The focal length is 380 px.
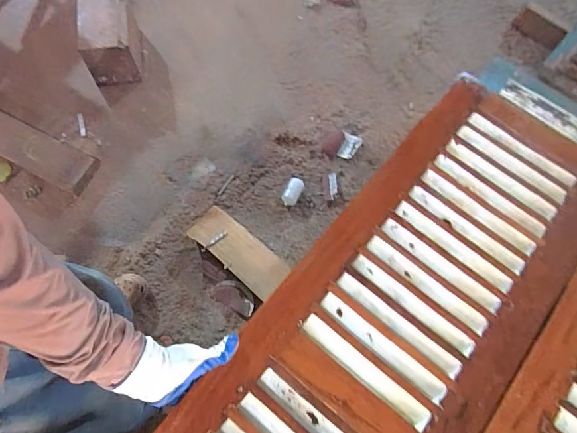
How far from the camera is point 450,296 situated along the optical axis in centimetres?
59.4

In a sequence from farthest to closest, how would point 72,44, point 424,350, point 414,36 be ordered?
1. point 414,36
2. point 72,44
3. point 424,350

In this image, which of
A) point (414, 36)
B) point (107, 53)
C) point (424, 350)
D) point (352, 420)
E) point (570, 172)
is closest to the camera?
point (352, 420)

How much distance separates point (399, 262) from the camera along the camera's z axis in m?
0.610

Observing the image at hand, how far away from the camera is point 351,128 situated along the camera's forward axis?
1.546 metres

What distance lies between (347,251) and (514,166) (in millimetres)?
364

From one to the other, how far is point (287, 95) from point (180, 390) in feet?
4.364

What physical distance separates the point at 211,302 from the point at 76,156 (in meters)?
0.719

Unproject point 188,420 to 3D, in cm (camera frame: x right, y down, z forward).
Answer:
(-12.8, 26.1, 45.3)

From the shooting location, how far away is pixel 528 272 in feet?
2.063

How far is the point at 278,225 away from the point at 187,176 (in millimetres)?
384

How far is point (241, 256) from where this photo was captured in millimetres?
1247

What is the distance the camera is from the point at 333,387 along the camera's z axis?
19.71 inches

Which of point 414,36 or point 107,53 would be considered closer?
point 107,53

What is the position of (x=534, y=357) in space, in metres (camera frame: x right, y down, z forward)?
(0.344, 0.202, 0.557)

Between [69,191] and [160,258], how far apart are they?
16.13 inches

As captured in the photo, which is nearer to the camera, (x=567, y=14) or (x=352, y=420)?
(x=352, y=420)

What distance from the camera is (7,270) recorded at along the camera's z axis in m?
0.303

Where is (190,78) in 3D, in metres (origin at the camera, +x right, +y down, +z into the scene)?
(-0.384, -0.519, 1.514)

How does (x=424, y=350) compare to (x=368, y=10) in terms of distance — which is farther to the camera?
(x=368, y=10)

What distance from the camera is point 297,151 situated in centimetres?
148.0

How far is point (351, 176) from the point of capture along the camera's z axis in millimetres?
1467

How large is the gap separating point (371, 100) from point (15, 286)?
149.1 centimetres
